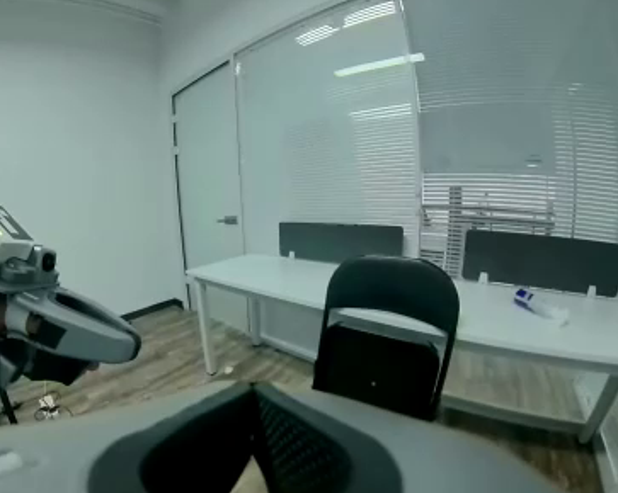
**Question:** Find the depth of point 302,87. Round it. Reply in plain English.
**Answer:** Around 1.5 meters.

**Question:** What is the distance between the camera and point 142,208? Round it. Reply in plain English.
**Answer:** Looks like 2.2 meters.

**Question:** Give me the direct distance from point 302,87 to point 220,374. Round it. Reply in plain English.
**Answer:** It's about 2.0 meters.

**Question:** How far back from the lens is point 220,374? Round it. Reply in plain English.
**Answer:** That's 1.5 meters.

